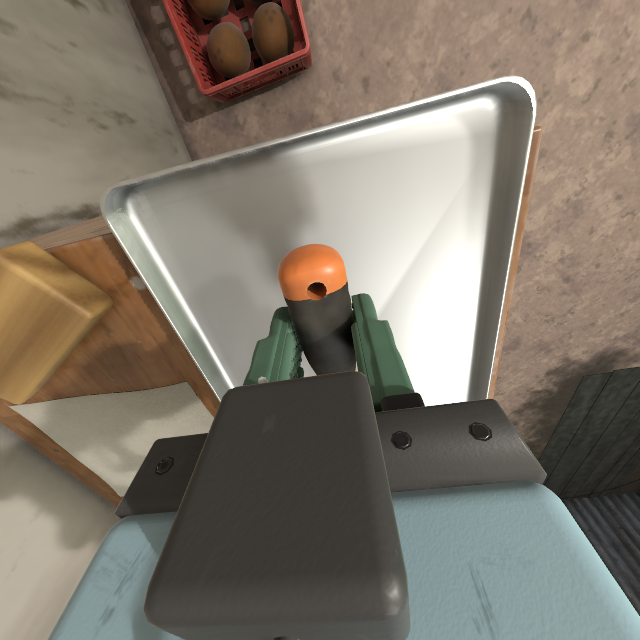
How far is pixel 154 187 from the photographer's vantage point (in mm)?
182

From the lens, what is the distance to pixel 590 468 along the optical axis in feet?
6.470

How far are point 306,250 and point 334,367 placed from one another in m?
0.065

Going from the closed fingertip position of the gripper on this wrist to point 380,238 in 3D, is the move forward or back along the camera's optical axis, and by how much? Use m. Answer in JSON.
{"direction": "forward", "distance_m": 0.042}

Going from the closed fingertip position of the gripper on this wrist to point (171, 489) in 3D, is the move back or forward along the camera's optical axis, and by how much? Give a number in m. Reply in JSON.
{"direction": "back", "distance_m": 0.094}

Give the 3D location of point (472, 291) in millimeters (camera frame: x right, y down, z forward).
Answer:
(127, -24, 224)

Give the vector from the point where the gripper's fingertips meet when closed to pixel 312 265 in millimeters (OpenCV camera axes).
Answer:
(-6, -24, -43)

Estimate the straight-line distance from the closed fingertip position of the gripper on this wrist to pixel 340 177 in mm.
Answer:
98

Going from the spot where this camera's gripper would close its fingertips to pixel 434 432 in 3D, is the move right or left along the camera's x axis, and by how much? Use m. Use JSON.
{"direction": "right", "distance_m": 0.024}

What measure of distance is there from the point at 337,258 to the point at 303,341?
0.151ft

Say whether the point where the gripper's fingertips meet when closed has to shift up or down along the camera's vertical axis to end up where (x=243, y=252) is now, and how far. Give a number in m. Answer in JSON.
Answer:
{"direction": "up", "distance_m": 0.052}

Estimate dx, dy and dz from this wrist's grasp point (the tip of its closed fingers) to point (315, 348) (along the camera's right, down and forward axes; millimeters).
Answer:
(-6, 14, -19)

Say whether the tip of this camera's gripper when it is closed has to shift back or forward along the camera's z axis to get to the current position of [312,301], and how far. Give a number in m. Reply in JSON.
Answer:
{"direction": "back", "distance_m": 0.037}

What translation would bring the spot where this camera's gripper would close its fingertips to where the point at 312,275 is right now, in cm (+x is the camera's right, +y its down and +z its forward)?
(-0.6, -1.9, -4.3)

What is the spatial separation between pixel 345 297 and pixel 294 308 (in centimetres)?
2.5

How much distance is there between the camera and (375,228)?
197mm

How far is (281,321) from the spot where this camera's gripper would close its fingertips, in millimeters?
30

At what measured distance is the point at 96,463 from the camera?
37.4 centimetres

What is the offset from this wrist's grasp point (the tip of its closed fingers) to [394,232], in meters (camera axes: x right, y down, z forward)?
(0.051, -0.065, 0.040)

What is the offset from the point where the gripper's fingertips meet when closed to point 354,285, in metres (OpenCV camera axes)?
(0.025, -0.029, 0.063)
